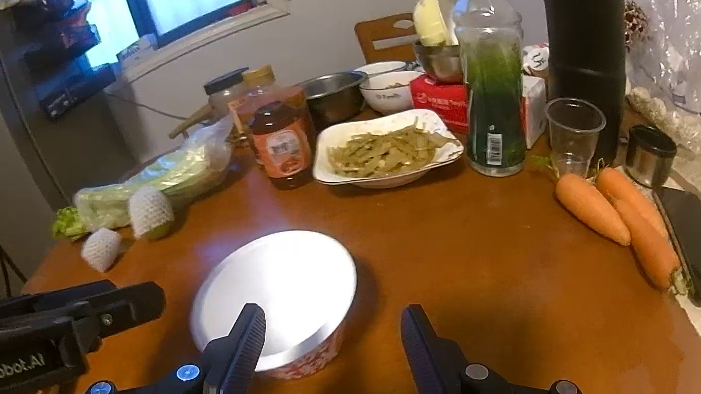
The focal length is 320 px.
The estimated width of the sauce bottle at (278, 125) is sixty-four millimetres.
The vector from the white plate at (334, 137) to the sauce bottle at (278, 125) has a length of ninety-seven millimetres.
